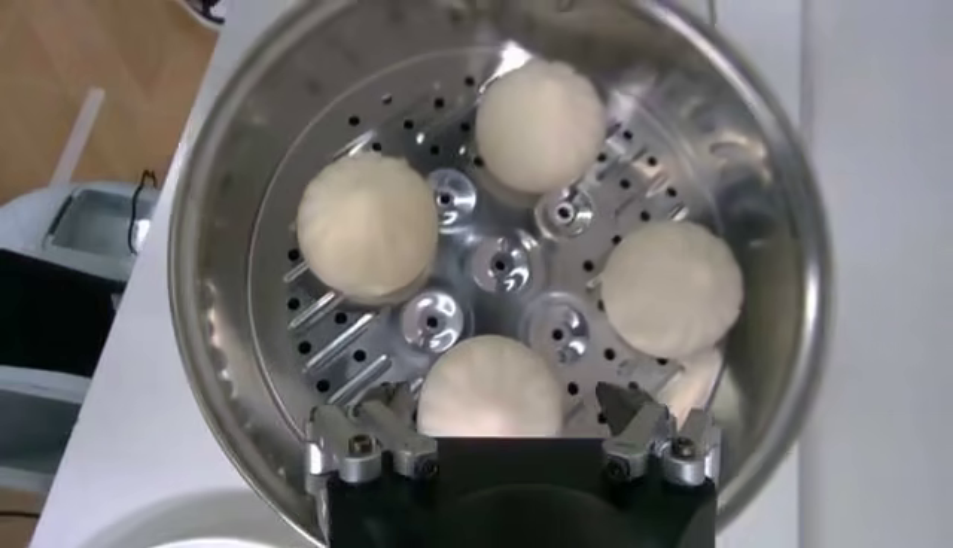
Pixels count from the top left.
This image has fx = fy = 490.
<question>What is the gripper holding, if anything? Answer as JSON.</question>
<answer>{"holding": null}</answer>
<question>Measure the width of the item located at (367, 224) from the image.</question>
<answer>2.9 in</answer>
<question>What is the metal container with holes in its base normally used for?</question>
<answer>It is normally used for steaming food.</answer>
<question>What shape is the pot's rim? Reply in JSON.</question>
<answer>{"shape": "round"}</answer>
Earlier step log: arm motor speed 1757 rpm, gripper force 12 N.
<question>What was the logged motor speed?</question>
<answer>1757 rpm</answer>
